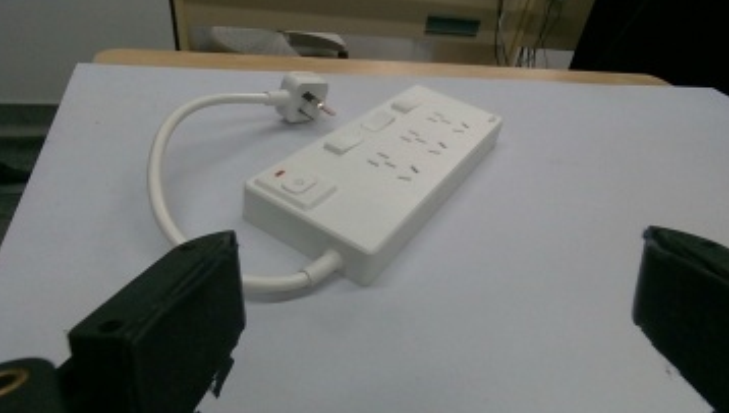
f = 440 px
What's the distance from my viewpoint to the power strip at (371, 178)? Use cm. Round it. 27
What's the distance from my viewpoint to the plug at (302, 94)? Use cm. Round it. 34
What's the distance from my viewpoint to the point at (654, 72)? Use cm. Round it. 132
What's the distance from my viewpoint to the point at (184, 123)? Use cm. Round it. 34
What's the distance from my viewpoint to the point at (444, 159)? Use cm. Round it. 30
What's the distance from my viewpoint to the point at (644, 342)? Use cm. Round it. 23
